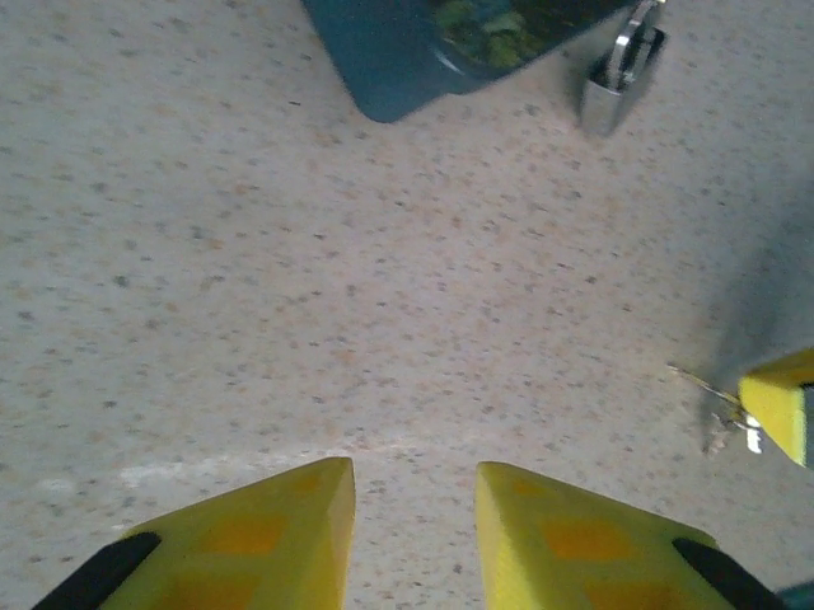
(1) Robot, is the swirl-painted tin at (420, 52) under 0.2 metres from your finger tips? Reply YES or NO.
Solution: YES
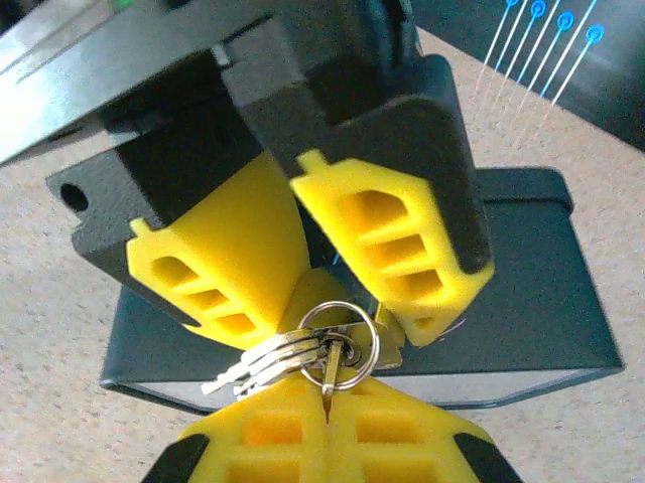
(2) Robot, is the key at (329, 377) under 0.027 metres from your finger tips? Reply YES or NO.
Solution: YES
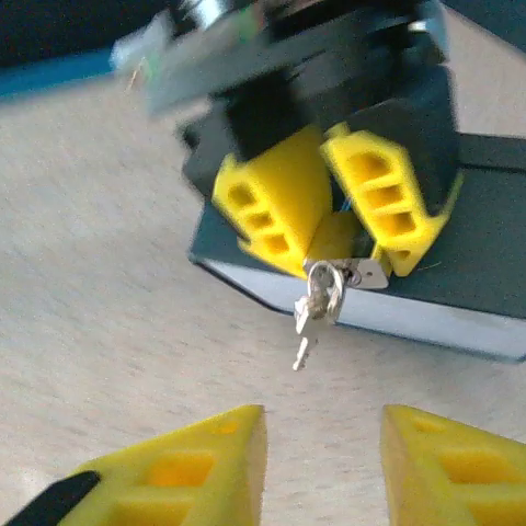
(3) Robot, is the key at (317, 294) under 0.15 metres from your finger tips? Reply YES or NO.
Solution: YES
